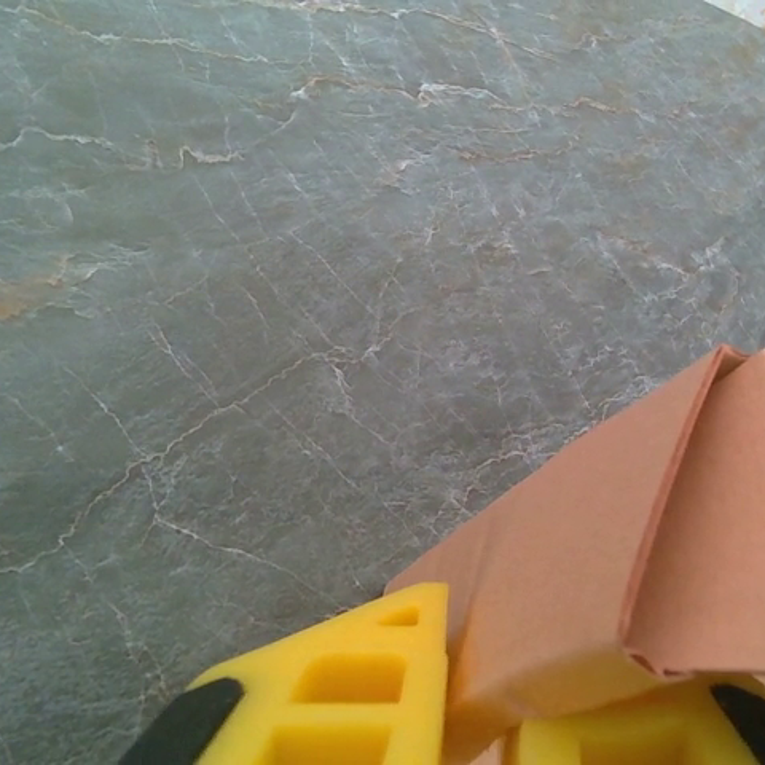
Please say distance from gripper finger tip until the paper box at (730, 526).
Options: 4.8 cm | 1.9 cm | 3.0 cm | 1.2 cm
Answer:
4.8 cm
